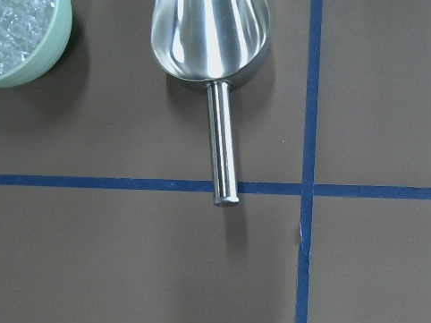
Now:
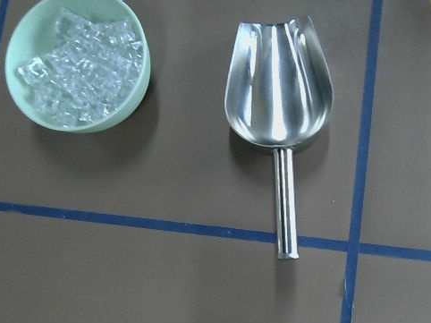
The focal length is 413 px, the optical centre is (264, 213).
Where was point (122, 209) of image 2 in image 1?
[58, 169]
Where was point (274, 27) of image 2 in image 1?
out of view
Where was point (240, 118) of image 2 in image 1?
[170, 54]
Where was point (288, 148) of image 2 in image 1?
[222, 82]
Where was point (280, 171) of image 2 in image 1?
[214, 108]
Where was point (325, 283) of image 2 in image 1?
[280, 230]
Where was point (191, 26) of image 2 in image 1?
out of view
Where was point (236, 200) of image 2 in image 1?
[178, 149]
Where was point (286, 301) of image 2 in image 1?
[239, 253]
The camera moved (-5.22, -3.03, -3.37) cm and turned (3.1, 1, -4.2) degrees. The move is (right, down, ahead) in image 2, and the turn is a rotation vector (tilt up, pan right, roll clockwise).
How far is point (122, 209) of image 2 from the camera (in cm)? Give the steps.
Match in image 1: (58, 169)
Lens distortion: small
Without the rotation = (58, 169) rotated by (-3.1, -1, 4.2) degrees = (53, 176)
Parallax in x = 53 − 122 = -69 px
Pixels from centre = 53 − 264 = -211 px
Depth = (focal length × move right − pixels from centre × move ahead) / parallax = (413 × (-5.22) − (-211) × (-3.37)) / (-69) = (-2155.86 − 711.07) / (-69) = -2866.93 / (-69) = 41.5 cm
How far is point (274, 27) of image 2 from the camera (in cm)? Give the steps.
Match in image 1: out of view, so can't triangulate
Depth ≈ 39.1 cm
